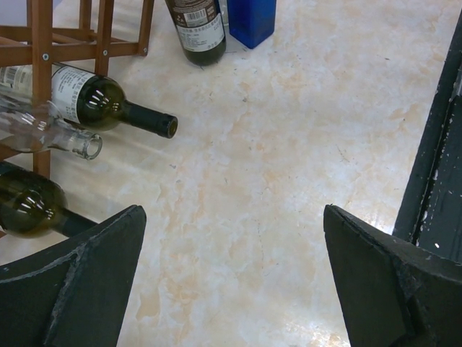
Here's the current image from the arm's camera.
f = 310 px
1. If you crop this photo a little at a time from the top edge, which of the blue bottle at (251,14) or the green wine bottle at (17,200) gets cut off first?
the blue bottle
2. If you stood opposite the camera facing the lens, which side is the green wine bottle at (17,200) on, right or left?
right
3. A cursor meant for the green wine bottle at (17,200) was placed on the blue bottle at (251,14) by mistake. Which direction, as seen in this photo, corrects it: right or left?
left
